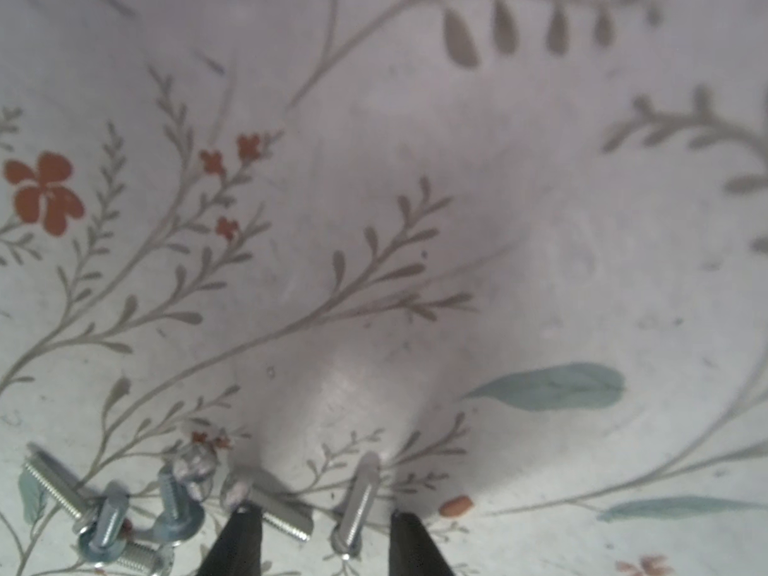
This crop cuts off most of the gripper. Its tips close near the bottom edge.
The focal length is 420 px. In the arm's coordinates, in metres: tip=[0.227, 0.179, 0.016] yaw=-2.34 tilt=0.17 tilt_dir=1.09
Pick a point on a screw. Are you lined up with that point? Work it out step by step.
Screw: pixel (347, 535)
Where the gripper would land: (329, 511)
Error right in the picture ≈ 0.004 m
Error up in the picture ≈ -0.003 m
Picture right, in the arm's axes = (cos(yaw), sin(yaw)) = (cos(-2.34), sin(-2.34)) = (-0.696, -0.718)
Picture up, in the arm's axes = (-sin(yaw), cos(yaw)) = (0.718, -0.696)
Move = error right * picture right + error up * picture up = 0.004 * (-0.696, -0.718) + (-0.003) * (0.718, -0.696) = (-0.005, -0.001) m
Goal = tip + move = (0.227, 0.179) + (-0.005, -0.001) = (0.222, 0.178) m
Length of the move = sqrt((-0.005)^2 + (-0.001)^2) = 0.005 m
Lined up (within 0.02 m)? 0.005 < 0.02, so yes
